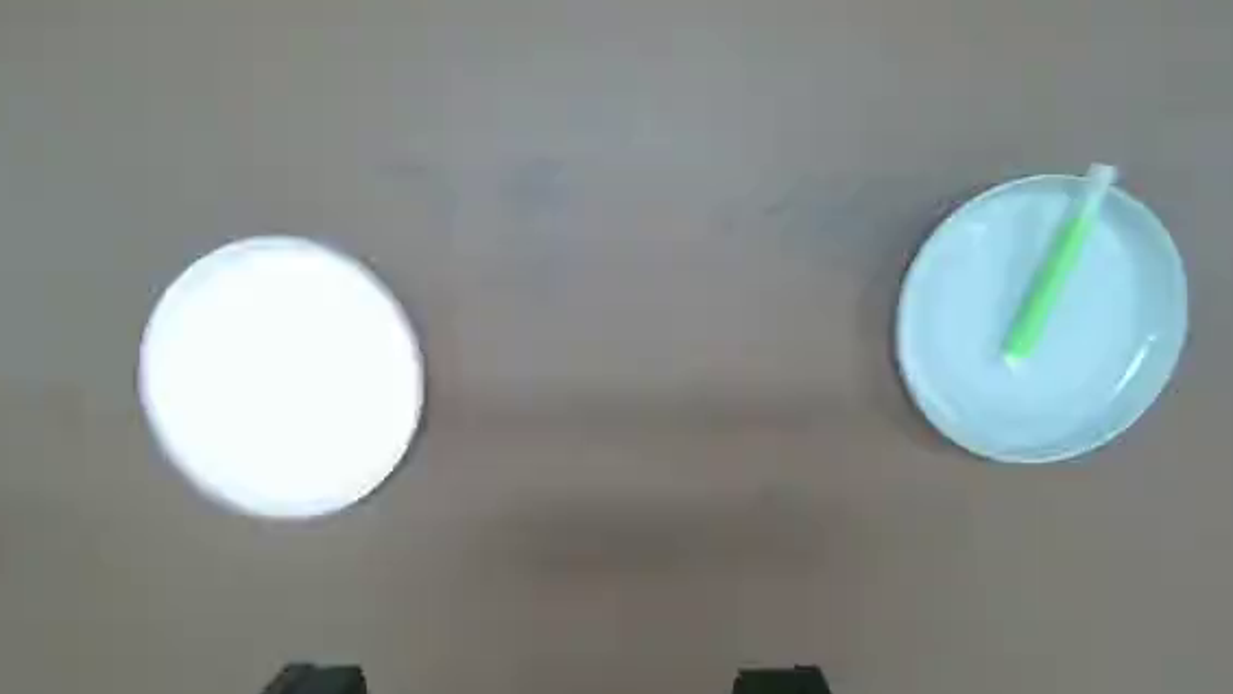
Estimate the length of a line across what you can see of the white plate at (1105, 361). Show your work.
Physical size ≈ 18.9 cm
Edges: (898, 318), (1186, 318)
Size in the image = 1186 - 898 = 288 px
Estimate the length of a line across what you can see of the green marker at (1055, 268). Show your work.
Physical size ≈ 13.3 cm
Edges: (1010, 362), (1105, 166)
Size in the image = sqrt((1105 - 1010)^2 + (362 - 166)^2) = 218 px
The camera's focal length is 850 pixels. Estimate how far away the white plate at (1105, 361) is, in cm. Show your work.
Depth = focal length * physical size / size in the image = 850 * 18.9 / 288 = 55.8 cm
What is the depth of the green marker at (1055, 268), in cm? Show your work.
Depth = focal length * physical size / size in the image = 850 * 13.3 / 218 = 51.9 cm
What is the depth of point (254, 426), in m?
0.565
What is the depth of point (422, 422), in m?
0.573
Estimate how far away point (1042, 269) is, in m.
0.546
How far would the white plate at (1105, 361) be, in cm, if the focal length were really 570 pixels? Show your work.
Depth = focal length * physical size / size in the image = 570 * 18.9 / 288 = 37.4 cm
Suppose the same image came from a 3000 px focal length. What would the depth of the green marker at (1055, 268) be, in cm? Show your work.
Depth = focal length * physical size / size in the image = 3000 * 13.3 / 218 = 183.0 cm
